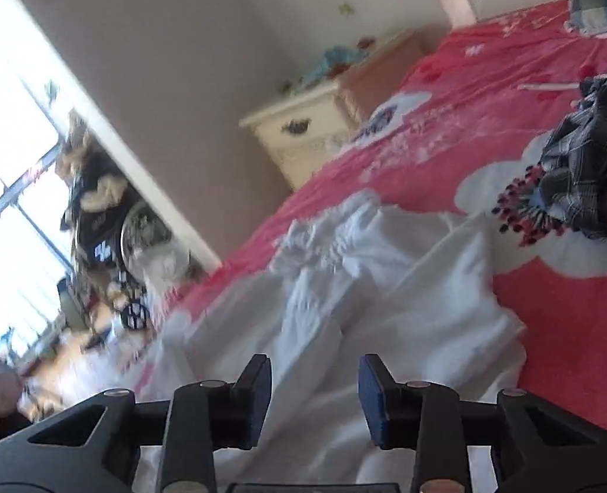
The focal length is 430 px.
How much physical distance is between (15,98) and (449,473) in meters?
3.411

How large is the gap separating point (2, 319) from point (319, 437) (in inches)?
122.28

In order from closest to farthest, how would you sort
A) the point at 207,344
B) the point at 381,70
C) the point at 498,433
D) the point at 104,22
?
the point at 498,433 → the point at 207,344 → the point at 381,70 → the point at 104,22

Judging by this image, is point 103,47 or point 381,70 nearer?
point 381,70

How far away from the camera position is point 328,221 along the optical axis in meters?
0.550

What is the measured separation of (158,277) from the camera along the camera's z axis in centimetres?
174.1

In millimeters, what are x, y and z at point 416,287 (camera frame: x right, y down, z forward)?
(95, 34, 362)

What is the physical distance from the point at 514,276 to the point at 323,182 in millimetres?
440

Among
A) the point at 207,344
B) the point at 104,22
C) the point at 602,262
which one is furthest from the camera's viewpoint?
the point at 104,22

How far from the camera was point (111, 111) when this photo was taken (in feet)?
4.556

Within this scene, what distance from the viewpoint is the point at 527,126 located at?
500 mm

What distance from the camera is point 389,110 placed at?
0.822 meters

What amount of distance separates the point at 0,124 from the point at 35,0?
1.772 metres

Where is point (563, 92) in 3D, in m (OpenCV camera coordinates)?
(0.358, -0.217, 0.505)

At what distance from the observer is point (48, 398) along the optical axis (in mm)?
2032

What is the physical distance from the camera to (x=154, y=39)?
1445 millimetres

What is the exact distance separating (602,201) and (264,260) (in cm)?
44.8

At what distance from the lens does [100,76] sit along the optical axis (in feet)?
4.431

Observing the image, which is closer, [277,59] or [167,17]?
[167,17]

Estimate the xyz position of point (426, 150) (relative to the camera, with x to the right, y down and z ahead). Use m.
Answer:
(0.177, -0.140, 0.610)

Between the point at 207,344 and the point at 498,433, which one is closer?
the point at 498,433

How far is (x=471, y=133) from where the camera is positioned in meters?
0.571

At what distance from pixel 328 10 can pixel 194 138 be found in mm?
680
